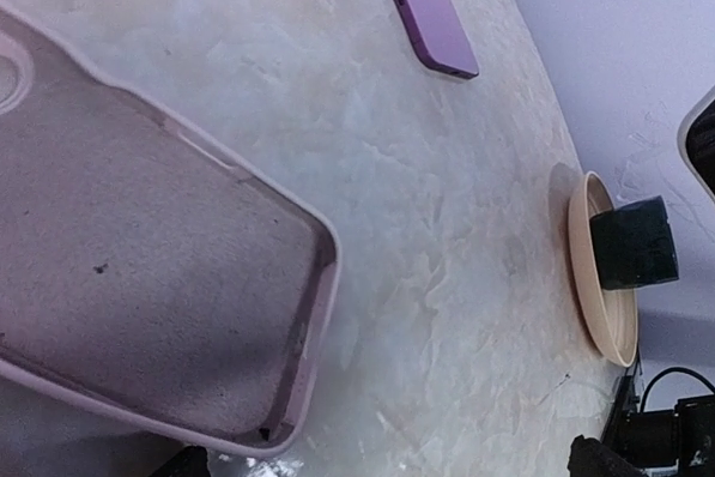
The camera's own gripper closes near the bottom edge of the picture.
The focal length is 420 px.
Ignoring left-right and up-down, how far ahead of the fingers along the approach axis is the dark cup?
A) 12.0 cm
B) 26.3 cm
B
how far left right up down to get on the phone
A) right: 2.7 cm / down: 12.7 cm
B) right: 2.7 cm / up: 12.7 cm
C) left: 2.7 cm / down: 12.7 cm
D) left: 2.7 cm / up: 12.7 cm
B
If we only count the gripper's forward direction, how far is the phone from the fingertips?
A) 22.0 cm
B) 33.4 cm
C) 9.5 cm
D) 14.4 cm
A
Lateral offset, tool tip to the dark cup?
A) left: 24.1 cm
B) right: 24.1 cm
B
